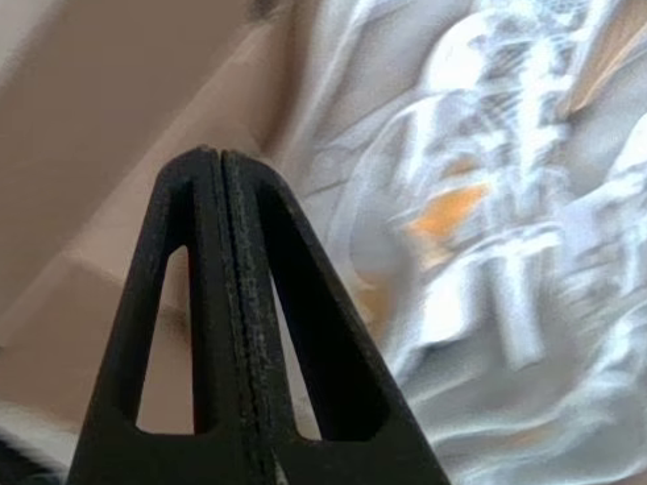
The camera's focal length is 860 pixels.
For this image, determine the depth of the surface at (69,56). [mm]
309 mm.
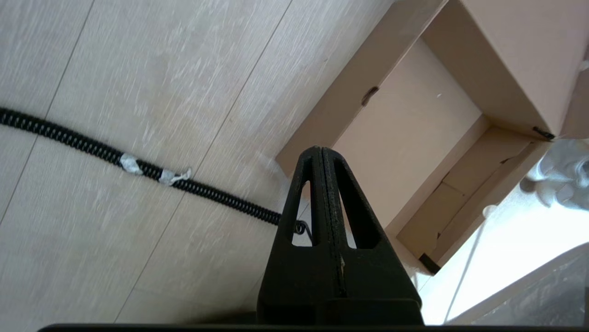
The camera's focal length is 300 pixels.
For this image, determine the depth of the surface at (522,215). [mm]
627 mm.
